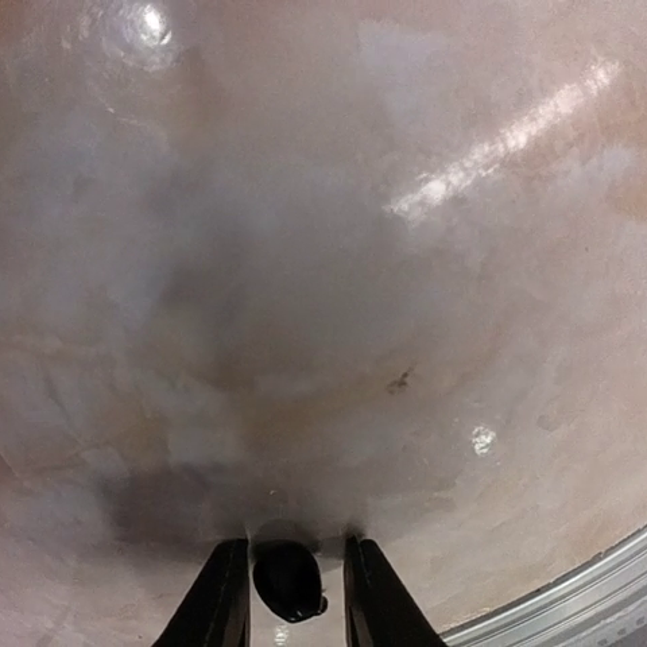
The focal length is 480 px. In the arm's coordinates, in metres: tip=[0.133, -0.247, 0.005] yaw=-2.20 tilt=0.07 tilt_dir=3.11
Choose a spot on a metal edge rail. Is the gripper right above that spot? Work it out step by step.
Metal edge rail: at (612, 593)
Where the gripper would land: (295, 559)
Gap right in the picture ~ 0.122 m
Gap up in the picture ~ -0.069 m
Picture right, in the arm's axes = (cos(yaw), sin(yaw)) = (cos(-2.20), sin(-2.20)) = (-0.589, -0.808)
Picture up, in the arm's axes = (-sin(yaw), cos(yaw)) = (0.808, -0.589)
Move = gap right * picture right + gap up * picture up = 0.122 * (-0.589, -0.808) + (-0.069) * (0.808, -0.589) = (-0.128, -0.058) m
Target = tip + move = (0.133, -0.247) + (-0.128, -0.058) = (0.005, -0.305) m
Distance to move = sqrt((-0.128)**2 + (-0.058)**2) = 0.141 m
Lined up (within 0.02 m)? 0.141 >= 0.02, so no
